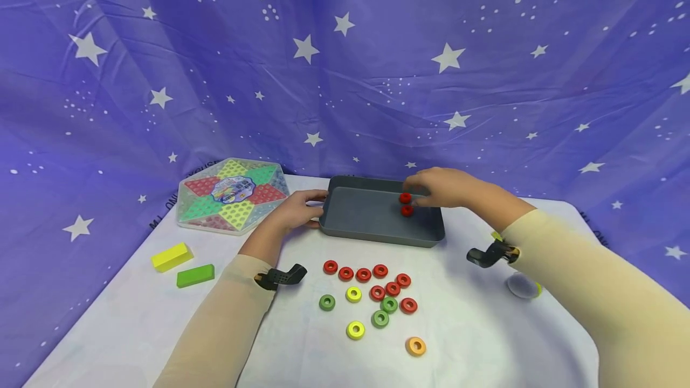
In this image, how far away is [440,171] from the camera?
1.468ft

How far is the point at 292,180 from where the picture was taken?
0.694 m

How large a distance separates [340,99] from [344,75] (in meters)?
0.057

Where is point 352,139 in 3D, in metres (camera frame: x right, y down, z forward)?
(0.019, -0.140, 0.561)

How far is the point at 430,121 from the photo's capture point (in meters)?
0.486

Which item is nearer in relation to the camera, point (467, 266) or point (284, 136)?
point (467, 266)

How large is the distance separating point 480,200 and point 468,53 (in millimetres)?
258

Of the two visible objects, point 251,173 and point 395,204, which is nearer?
point 395,204

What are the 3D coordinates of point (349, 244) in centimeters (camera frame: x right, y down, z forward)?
(1.3, 12.0, 52.6)

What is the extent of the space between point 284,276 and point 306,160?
34.5 cm

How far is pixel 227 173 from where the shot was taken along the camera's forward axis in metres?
0.664

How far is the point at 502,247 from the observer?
36.2 centimetres

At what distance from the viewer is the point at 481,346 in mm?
405

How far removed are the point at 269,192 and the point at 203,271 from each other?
23.8 cm

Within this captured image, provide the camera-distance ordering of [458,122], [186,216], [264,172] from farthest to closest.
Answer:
[264,172] > [186,216] > [458,122]

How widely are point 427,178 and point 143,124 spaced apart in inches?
22.07

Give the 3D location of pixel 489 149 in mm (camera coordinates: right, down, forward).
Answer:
(313, -108, 530)

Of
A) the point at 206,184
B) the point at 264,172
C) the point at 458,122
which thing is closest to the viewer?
the point at 458,122

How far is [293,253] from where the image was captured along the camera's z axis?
50.8 centimetres

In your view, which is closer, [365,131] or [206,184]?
[365,131]

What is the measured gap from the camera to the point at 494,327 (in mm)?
426

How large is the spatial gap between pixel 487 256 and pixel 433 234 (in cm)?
15.9

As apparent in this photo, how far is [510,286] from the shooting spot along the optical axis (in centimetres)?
46.2
